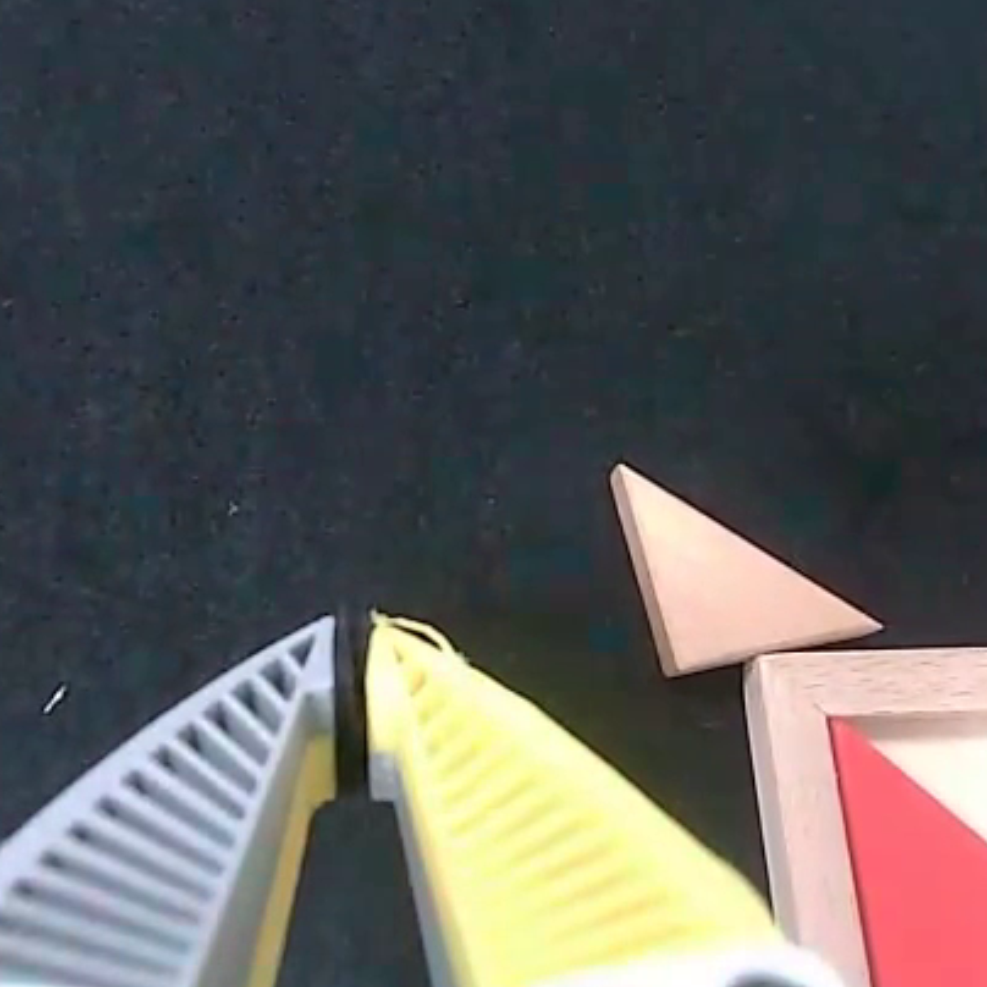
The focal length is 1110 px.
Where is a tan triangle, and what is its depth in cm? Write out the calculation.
Pixel: (714, 582)
Edges: (669, 674), (749, 543)
Span in the image = √((749 - 669)² + (674 - 543)²) = 153 px
Physical span ≈ 2.4 cm
Depth = focal length · physical span / span in the image = 1110 · 2.4 / 153 = 17.4 cm
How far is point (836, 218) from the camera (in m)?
0.208
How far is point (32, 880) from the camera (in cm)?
9.1
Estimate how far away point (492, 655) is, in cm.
17.4
